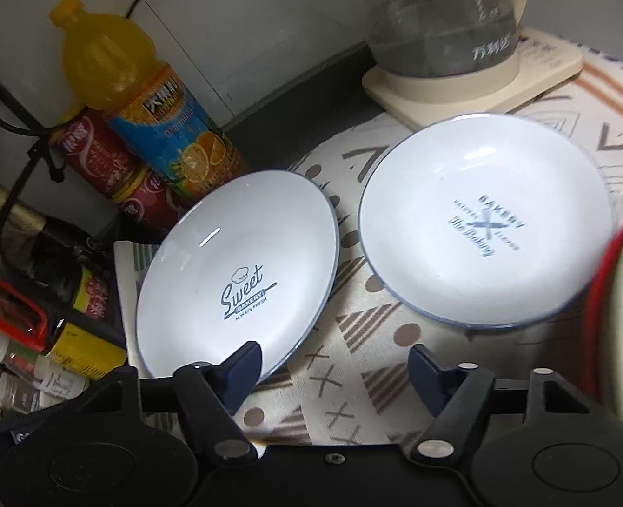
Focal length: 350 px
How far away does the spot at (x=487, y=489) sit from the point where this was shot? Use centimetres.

4.0 centimetres.

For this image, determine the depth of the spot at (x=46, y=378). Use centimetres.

27.7 centimetres.

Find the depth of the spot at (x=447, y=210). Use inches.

9.1 inches.

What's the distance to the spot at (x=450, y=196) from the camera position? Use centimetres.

23.6 centimetres.

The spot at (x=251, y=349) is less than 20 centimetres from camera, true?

Yes.

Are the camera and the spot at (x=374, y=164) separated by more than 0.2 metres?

Yes.

